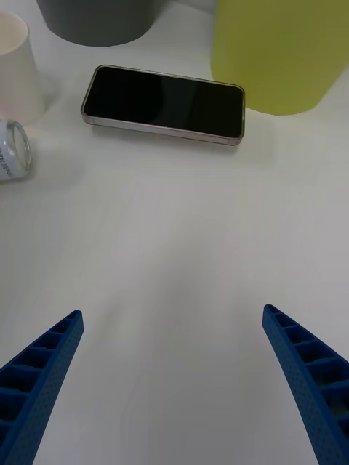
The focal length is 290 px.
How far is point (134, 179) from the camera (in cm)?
28.9
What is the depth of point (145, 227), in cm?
26.7
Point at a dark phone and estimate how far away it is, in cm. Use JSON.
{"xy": [163, 104], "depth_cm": 28.6}
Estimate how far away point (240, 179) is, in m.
0.30
